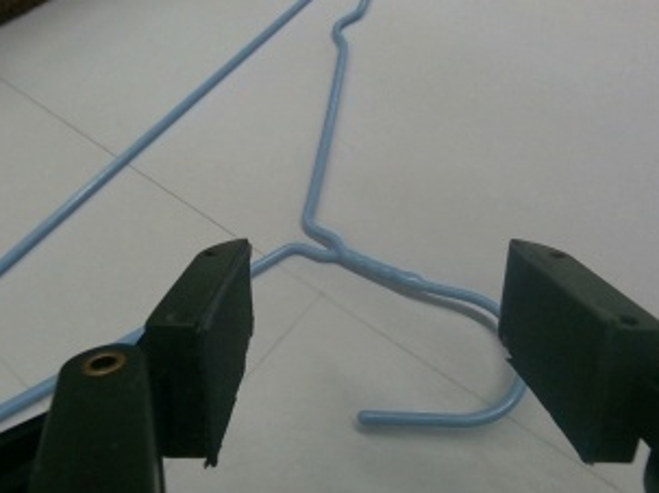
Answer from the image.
**Question:** At what distance from the camera does the point at (x=22, y=274) appear (cm)? Format: JSON
**Answer:** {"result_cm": 19.5}

**Question:** From where this photo was taken, how far away is the point at (x=514, y=196) (cm)? Format: JSON
**Answer:** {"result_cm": 20.3}

**Question:** How far off is the point at (x=399, y=239) from whoever took this picture (cm)? Format: JSON
**Answer:** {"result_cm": 19.4}

**Question:** Hey, which is nearer the camera, the point at (x=238, y=478) or the point at (x=220, y=298)? Format: JSON
**Answer:** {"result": "point at (x=220, y=298)"}

**Question:** Between the point at (x=238, y=478) and the point at (x=22, y=274), what's the distance (cm)? Format: JSON
**Answer:** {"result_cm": 12.5}

